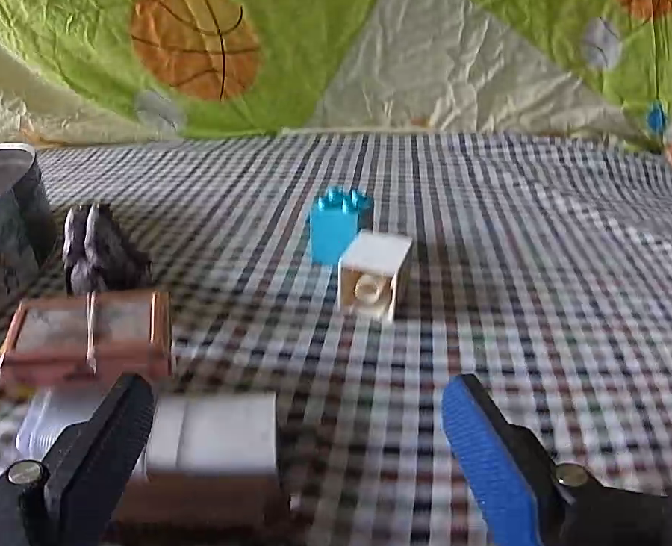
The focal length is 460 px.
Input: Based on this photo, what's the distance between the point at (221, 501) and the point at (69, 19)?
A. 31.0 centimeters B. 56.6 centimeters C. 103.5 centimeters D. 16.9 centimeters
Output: B.
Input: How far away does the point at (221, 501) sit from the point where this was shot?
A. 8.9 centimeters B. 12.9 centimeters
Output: B.
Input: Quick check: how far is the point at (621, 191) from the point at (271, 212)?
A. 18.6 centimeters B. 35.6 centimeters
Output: B.
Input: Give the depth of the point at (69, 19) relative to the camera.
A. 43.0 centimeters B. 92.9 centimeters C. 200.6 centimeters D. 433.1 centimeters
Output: A.
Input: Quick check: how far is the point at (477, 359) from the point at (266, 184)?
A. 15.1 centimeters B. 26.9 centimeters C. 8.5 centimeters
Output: B.
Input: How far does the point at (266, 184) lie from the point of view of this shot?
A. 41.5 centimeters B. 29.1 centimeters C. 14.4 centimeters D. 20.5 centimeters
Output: A.
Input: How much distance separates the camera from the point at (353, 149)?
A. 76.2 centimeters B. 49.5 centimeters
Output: B.
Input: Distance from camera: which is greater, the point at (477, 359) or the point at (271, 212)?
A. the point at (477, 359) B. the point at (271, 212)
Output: B.
